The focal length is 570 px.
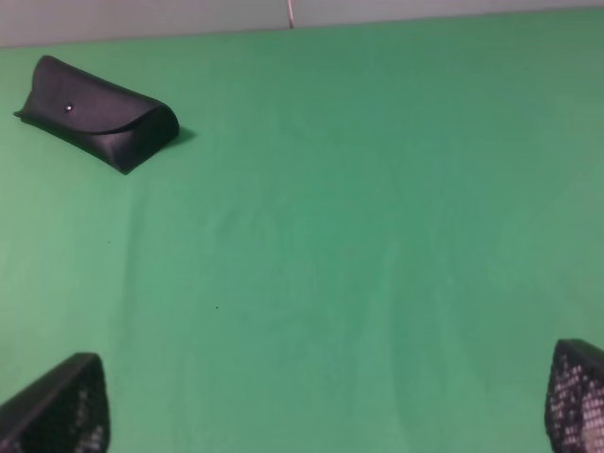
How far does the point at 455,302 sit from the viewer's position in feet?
1.320

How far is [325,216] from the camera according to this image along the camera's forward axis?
1.543 ft

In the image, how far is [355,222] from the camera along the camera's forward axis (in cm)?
46.2

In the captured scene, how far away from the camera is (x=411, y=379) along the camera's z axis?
1.210 feet

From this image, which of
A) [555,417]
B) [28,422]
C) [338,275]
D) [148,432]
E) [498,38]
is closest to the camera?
[28,422]

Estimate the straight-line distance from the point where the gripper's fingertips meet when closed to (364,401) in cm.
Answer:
25.8

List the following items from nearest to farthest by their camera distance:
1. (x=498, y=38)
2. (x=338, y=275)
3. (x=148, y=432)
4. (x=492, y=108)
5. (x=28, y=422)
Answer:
(x=28, y=422), (x=148, y=432), (x=338, y=275), (x=492, y=108), (x=498, y=38)

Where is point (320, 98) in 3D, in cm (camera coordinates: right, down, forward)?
(2.1, -13.3, 57.4)

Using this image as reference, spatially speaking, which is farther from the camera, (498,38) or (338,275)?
(498,38)

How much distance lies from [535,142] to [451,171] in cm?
8.0

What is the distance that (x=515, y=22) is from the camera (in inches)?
24.39

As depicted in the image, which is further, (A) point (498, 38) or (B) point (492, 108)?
(A) point (498, 38)

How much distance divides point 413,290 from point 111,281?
235 millimetres

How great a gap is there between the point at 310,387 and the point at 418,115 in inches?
11.35

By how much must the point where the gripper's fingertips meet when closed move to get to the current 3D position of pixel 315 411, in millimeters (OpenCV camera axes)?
(5, 84, 244)

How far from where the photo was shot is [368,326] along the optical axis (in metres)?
0.398

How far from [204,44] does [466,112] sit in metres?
0.311

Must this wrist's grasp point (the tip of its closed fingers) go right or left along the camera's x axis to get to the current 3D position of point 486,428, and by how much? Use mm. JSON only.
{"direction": "right", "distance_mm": 107}

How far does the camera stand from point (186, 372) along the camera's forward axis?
39.2cm

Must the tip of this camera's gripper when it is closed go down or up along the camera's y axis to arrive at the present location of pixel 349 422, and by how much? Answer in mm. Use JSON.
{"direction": "down", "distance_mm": 89}

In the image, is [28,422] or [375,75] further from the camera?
[375,75]

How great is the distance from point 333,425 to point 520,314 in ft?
0.486

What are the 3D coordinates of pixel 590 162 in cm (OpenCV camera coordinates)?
(24.0, -5.6, 47.4)

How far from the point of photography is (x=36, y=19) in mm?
655

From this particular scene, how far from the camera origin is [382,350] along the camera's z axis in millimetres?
385

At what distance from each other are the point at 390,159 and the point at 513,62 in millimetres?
184

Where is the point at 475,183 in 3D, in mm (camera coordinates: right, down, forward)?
(146, -39, 474)
